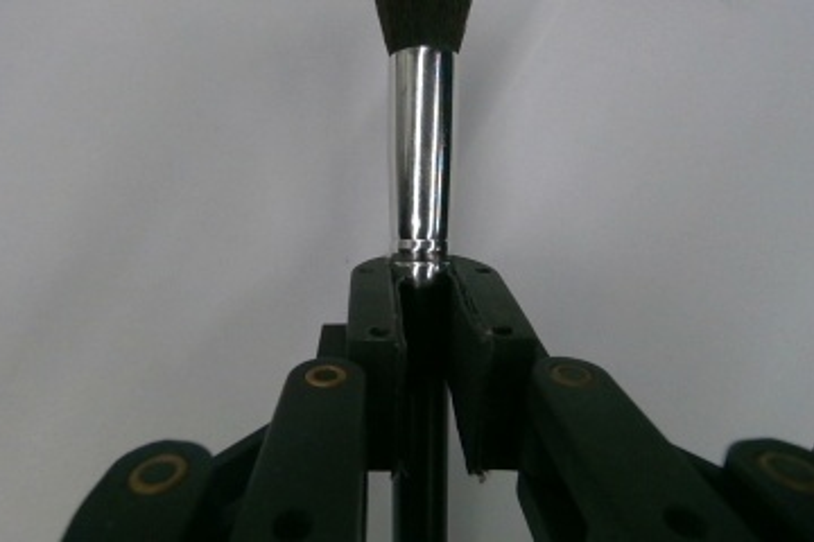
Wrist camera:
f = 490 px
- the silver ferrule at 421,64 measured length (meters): 0.036
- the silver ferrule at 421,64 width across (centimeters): 1.0
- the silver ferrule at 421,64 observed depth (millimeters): 81
